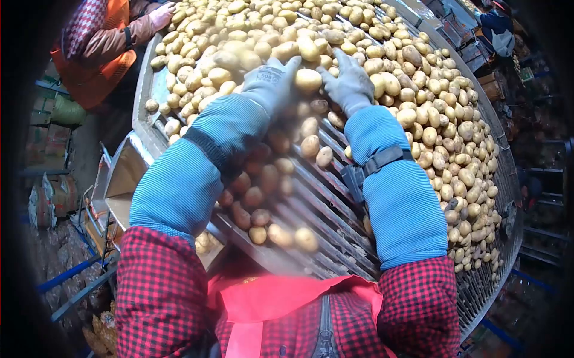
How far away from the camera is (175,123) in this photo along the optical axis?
0.348 m

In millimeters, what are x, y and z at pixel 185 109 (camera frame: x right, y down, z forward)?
(-262, -176, 351)

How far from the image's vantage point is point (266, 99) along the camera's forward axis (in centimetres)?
27.5

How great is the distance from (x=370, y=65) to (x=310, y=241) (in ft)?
1.333

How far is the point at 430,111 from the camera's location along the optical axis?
13.57 inches

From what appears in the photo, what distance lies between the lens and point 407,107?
34.5cm

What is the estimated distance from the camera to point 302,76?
12.36 inches

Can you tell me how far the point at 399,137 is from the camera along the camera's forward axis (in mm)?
250

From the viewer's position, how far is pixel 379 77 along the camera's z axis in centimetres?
32.9

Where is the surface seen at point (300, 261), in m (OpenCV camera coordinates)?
(0.008, 0.183, 0.408)

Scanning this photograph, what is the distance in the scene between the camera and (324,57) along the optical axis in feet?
1.067

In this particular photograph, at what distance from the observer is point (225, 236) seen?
1.208ft

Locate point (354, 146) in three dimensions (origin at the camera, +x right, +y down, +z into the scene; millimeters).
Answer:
(94, -63, 291)
